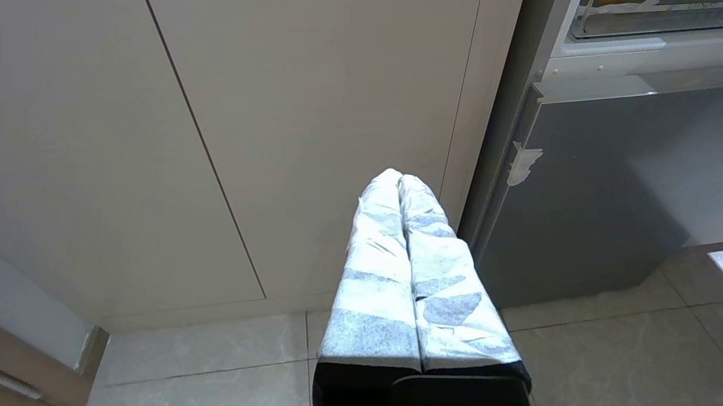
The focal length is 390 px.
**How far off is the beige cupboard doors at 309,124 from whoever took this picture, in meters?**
Roughly 0.696 m.

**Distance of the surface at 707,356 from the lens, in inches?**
Roughly 45.6 in from the viewpoint.

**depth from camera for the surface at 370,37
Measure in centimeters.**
Around 59.3 cm.

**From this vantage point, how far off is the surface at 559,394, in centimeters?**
Estimated at 108.2 cm.

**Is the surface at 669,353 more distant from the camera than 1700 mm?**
No

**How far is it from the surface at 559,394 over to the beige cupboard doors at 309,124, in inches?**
Somewhere around 39.0 in.

